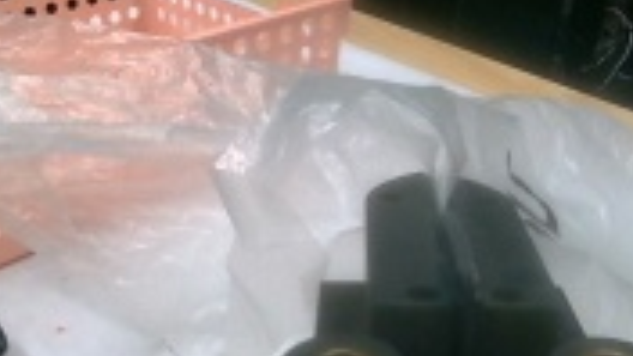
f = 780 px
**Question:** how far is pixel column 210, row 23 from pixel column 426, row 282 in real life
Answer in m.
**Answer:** ~0.464 m

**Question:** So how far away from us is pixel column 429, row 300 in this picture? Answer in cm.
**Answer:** ~8.1 cm

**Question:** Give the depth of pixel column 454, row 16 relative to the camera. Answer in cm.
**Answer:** ~162.7 cm

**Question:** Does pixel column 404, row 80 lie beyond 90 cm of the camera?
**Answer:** nope

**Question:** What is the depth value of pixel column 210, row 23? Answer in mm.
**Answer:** ~527 mm

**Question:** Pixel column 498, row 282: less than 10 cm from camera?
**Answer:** yep

